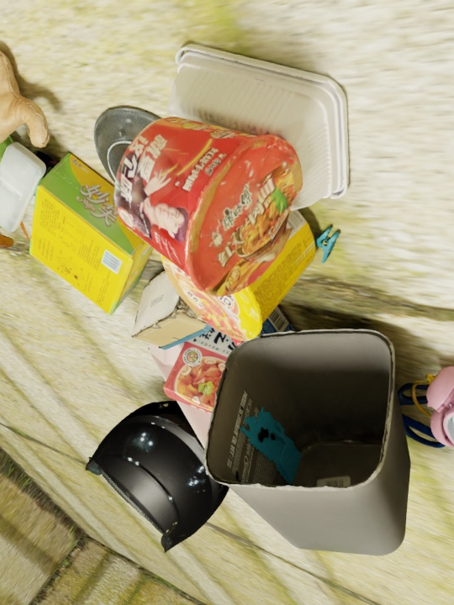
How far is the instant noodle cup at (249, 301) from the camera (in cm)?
79.7
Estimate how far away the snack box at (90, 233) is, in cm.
105.4
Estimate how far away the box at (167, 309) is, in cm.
102.2
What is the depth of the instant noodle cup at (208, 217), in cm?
64.7
